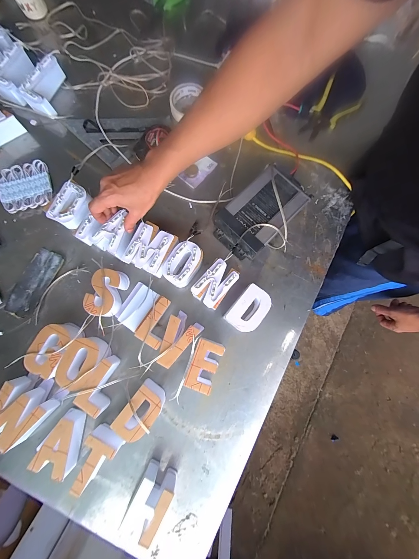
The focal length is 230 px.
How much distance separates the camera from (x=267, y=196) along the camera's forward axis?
451 millimetres

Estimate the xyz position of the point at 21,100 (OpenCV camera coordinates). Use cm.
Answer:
(-42.4, -40.2, 51.3)

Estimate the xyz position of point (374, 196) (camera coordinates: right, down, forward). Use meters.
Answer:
(0.306, -0.153, 0.422)

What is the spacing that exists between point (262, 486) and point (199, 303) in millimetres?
1135

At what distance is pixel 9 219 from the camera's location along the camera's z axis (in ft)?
1.57

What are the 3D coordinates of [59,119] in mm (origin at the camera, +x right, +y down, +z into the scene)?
(-344, -367, 524)

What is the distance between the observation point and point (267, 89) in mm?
273

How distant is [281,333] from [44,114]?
28.23 inches

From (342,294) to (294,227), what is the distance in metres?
0.30

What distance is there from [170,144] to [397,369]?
1.56 metres

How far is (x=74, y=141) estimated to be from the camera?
24.99 inches

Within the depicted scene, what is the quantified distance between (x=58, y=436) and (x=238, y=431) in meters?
0.30

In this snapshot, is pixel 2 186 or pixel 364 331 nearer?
pixel 2 186

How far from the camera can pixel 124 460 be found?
1.333ft

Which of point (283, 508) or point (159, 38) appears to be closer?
point (159, 38)

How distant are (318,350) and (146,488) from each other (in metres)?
1.09

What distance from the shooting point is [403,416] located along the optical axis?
1.19m

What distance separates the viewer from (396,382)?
121.1 centimetres

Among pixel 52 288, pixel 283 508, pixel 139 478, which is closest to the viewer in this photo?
pixel 139 478

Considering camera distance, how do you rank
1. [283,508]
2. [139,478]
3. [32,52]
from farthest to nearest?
[283,508] > [32,52] > [139,478]

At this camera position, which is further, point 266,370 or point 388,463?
point 388,463

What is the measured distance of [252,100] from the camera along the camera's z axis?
0.925 ft

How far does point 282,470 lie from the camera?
109.3cm
